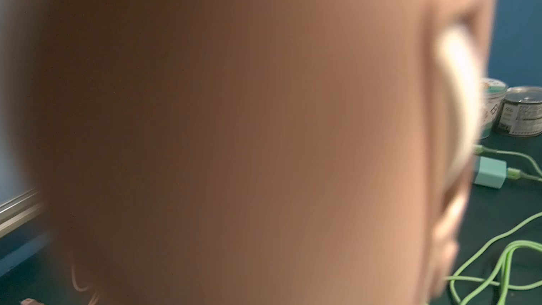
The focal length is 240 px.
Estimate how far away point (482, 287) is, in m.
0.24
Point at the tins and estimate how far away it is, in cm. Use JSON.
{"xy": [528, 112], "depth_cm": 41.0}
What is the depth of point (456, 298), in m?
0.24
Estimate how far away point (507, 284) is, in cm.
24.9
